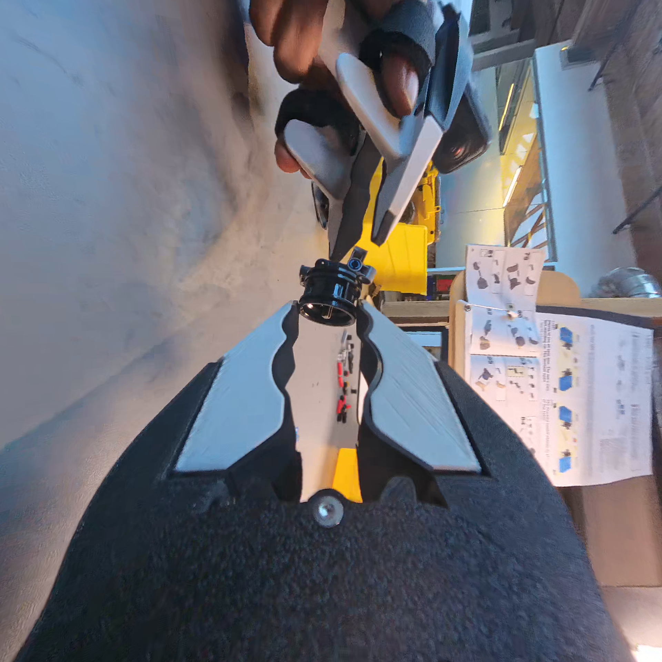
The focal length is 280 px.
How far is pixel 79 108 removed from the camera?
8.6 centimetres

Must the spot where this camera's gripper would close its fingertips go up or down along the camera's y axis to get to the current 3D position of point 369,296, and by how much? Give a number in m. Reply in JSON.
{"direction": "up", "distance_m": 0.049}

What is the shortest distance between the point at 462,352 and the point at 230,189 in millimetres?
400

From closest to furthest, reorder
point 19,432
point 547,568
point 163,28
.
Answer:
point 547,568 → point 19,432 → point 163,28

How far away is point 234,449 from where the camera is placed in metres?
0.066

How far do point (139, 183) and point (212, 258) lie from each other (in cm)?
4.3

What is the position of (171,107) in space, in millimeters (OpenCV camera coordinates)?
(-67, -95, 118)

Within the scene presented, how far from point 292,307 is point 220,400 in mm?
57

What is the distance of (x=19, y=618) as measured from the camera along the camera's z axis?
0.075 m

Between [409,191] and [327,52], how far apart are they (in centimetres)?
7.8

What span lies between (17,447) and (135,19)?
0.490 feet

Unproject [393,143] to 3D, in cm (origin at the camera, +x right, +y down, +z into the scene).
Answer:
(2.9, -8.8, 13.0)

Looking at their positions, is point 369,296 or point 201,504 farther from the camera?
point 369,296

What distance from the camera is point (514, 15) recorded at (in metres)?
4.857

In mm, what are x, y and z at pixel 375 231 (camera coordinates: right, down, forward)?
(21, -48, 133)

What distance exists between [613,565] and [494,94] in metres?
6.477

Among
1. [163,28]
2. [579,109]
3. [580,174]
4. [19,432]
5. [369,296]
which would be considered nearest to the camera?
[19,432]

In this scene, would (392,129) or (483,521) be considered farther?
(392,129)

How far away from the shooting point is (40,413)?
7.9 cm

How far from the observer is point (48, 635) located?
0.041m

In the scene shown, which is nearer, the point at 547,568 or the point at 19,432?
the point at 547,568

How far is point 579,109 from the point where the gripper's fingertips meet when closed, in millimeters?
6258

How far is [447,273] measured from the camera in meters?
4.064

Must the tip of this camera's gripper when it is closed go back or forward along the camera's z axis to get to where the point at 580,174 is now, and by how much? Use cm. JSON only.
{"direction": "forward", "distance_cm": 367.3}

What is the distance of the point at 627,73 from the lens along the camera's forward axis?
3.920 m

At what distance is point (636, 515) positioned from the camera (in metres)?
2.511

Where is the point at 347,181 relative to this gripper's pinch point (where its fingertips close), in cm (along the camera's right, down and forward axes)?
(1.0, -7.6, 1.5)
